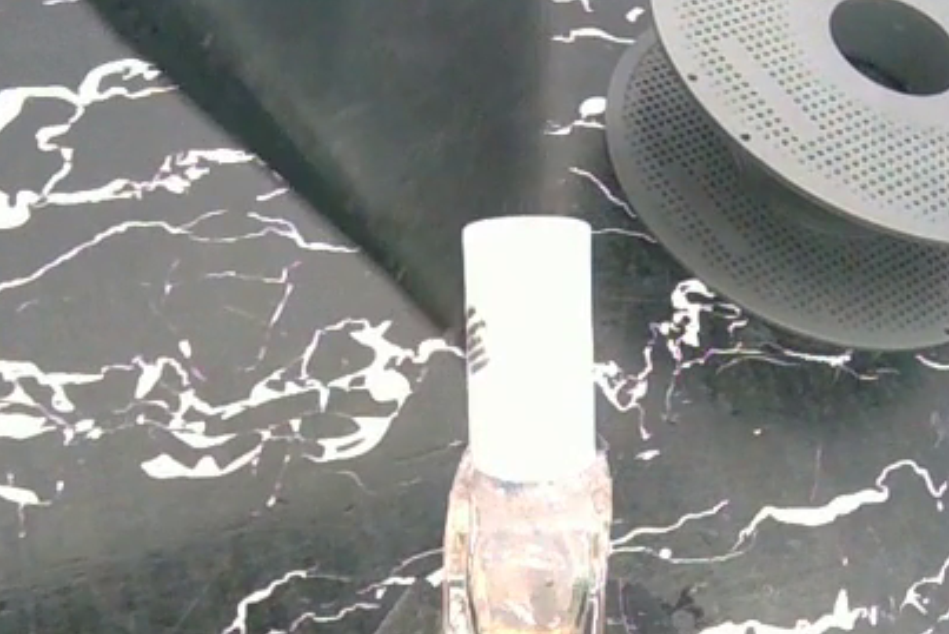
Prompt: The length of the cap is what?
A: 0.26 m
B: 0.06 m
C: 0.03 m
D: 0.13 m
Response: C

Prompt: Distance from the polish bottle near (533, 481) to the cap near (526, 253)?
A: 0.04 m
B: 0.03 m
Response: B

